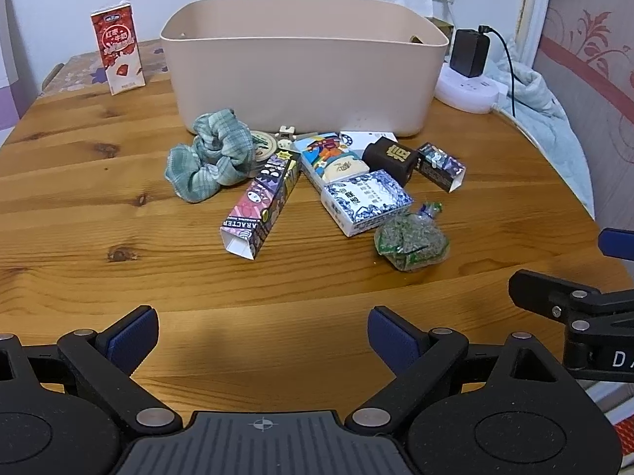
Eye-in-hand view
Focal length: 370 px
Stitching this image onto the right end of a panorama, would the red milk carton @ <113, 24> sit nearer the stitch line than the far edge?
yes
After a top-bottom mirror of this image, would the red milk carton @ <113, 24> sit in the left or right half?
left
